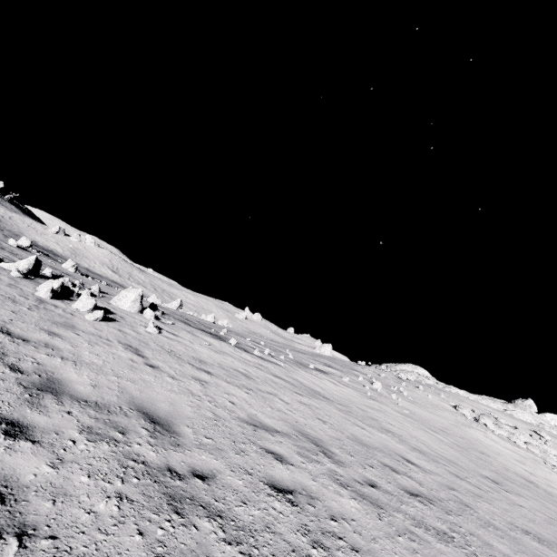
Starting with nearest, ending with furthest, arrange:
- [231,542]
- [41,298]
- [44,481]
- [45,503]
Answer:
[45,503]
[44,481]
[231,542]
[41,298]

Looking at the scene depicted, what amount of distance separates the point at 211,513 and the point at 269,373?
9.56 metres

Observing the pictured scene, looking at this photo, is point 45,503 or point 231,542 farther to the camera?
point 231,542

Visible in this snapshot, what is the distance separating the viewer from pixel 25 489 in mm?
2663

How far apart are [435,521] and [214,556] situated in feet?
17.8

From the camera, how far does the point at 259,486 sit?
436cm

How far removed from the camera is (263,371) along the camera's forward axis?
12658mm

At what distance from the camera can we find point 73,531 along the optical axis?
2483mm

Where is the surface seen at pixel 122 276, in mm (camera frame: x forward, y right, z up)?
(67758, -36860, 307)

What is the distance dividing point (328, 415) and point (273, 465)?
5.53 metres

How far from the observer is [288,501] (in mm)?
4311

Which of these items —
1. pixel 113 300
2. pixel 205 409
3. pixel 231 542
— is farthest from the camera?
pixel 113 300

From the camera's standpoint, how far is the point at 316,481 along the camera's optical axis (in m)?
5.29

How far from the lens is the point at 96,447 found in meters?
3.63

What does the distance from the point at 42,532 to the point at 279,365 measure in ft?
45.1

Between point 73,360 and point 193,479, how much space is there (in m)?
3.74

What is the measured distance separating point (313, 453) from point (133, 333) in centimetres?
701

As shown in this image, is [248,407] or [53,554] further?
[248,407]

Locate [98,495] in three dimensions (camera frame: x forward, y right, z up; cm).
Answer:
(294, -185, -224)

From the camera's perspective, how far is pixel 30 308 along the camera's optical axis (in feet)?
26.2

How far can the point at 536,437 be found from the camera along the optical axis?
24.1 meters

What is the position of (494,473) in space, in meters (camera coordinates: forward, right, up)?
(12.99, 9.59, -8.68)

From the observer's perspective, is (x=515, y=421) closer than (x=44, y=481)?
No
